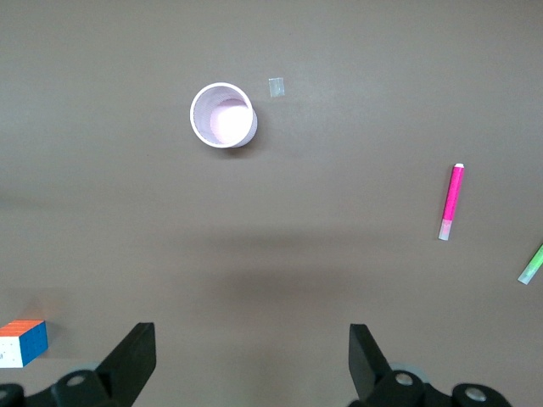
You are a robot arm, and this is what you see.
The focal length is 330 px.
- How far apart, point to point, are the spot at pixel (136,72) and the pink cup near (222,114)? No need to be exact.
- ~16 cm
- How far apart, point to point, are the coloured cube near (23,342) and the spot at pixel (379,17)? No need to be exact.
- ~83 cm
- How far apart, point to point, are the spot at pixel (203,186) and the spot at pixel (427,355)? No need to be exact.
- ~51 cm
